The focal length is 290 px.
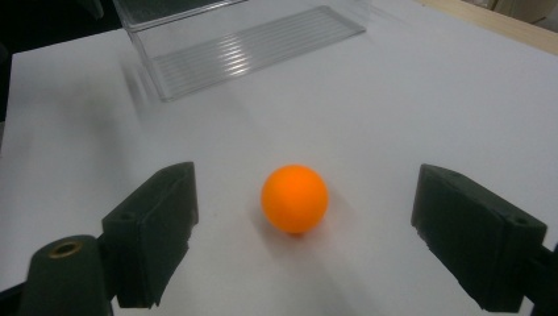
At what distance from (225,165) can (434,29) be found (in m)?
0.298

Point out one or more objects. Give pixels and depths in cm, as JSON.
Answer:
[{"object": "ball", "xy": [295, 198], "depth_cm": 15.7}]

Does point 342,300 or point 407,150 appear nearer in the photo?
point 342,300

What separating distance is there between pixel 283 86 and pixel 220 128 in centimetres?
7.9

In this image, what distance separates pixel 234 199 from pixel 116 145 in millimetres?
125

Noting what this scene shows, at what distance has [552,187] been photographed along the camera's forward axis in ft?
0.623

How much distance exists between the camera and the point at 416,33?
33.3cm

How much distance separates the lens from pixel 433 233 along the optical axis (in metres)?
0.087

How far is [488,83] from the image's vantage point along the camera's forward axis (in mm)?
265

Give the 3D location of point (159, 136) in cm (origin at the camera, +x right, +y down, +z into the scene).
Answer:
(-10.4, -1.9, 25.0)

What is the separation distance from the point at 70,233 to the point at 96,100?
0.154 meters

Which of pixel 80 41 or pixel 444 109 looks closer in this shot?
pixel 444 109

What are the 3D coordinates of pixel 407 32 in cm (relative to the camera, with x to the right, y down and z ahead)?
(15.3, -14.9, 33.7)

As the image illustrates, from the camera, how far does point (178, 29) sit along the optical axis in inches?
9.51

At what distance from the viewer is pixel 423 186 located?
90mm

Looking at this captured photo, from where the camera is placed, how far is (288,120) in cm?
25.1

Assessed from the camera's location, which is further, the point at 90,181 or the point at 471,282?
the point at 90,181

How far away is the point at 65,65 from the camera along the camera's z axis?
1.123ft
